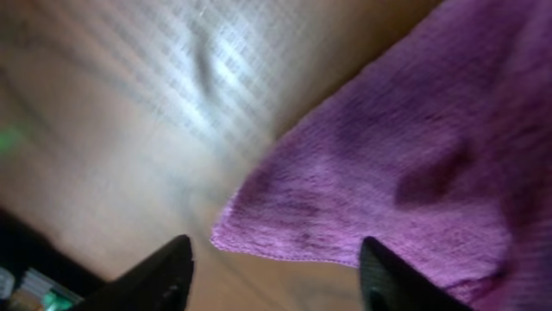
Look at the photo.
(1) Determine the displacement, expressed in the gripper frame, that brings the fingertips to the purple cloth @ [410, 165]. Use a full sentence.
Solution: You'd move 4.7 centimeters to the right, 2.8 centimeters up and 1.3 centimeters forward.
